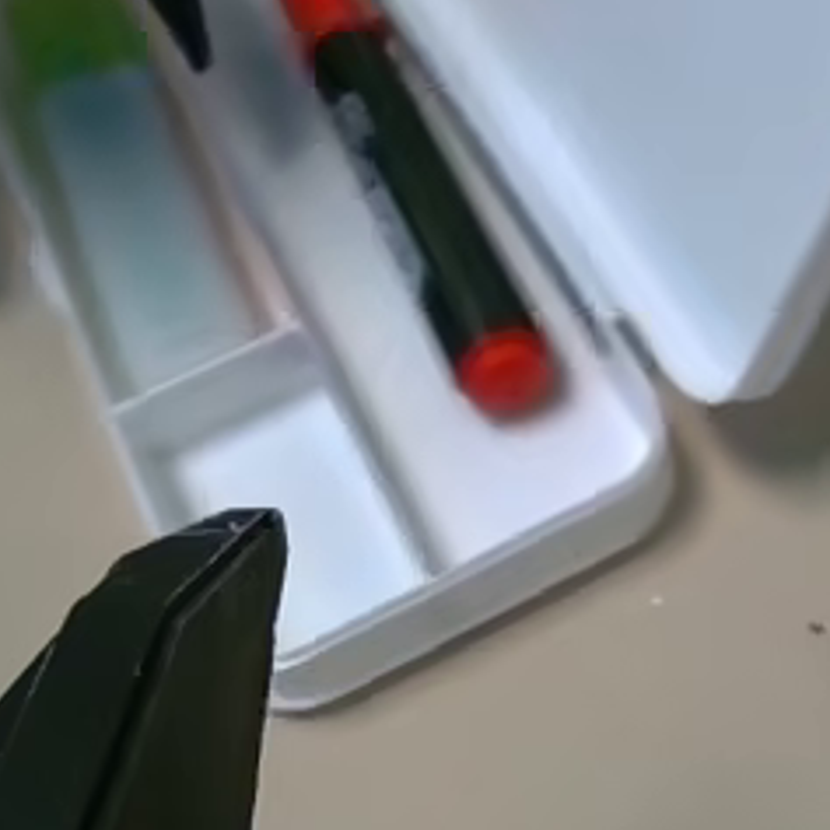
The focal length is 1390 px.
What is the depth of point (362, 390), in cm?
24.7
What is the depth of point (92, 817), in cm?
8.1
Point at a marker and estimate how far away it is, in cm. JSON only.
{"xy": [474, 306], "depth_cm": 23.8}
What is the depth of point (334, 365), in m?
0.251
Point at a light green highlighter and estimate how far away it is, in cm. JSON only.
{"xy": [155, 285], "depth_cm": 26.2}
